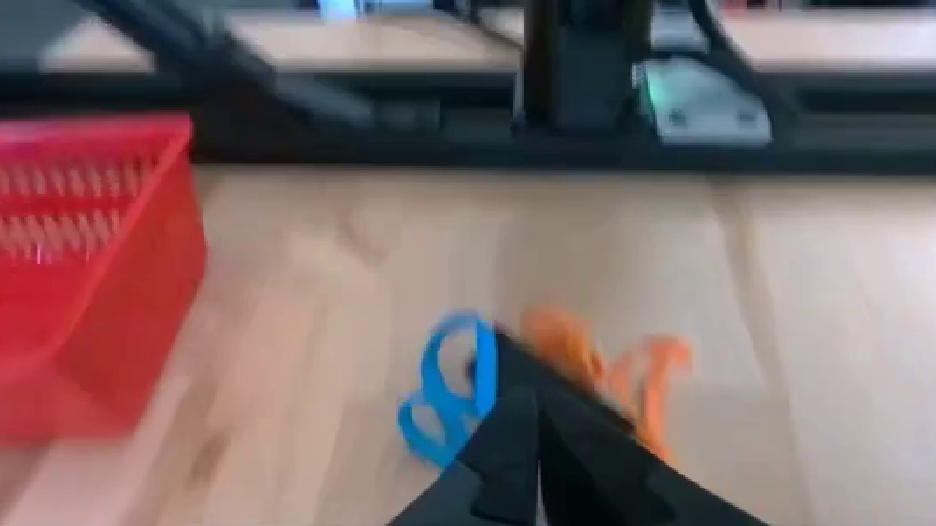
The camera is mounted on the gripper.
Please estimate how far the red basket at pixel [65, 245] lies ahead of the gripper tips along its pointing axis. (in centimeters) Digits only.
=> 13.6
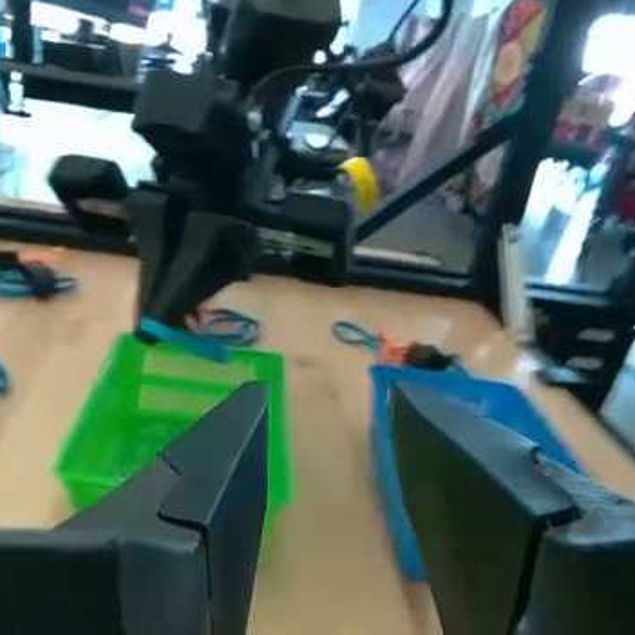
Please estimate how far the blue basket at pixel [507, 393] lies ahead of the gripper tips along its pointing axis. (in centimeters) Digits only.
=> 28.1
